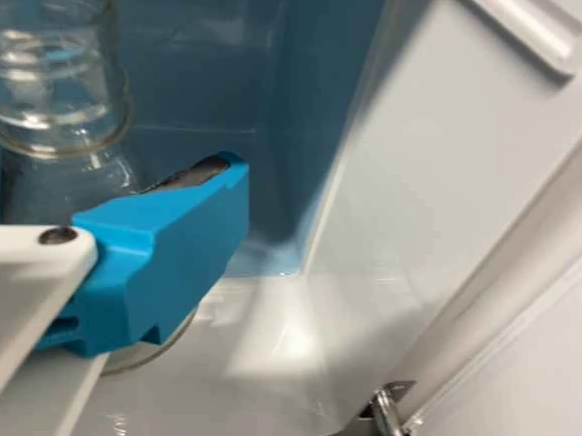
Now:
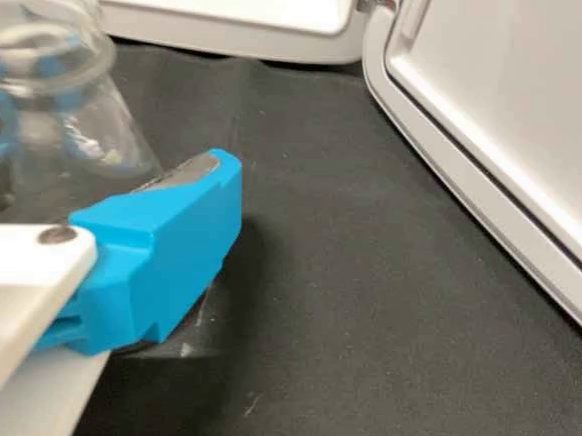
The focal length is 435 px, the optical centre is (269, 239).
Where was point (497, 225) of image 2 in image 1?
out of view
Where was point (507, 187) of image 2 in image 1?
out of view
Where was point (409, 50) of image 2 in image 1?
out of view
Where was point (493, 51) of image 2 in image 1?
out of view
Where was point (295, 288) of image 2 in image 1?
out of view
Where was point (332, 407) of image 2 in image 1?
out of view
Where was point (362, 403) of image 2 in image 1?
out of view
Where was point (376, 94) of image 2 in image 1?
out of view
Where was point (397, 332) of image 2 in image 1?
out of view
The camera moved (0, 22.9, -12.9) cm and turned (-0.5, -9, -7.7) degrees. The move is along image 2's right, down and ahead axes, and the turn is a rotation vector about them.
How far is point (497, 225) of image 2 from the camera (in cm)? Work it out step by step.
Same point in image 1: out of view, so can't triangulate
Depth ≈ 22.9 cm
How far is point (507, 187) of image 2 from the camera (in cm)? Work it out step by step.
Same point in image 1: out of view, so can't triangulate
Depth ≈ 22.0 cm
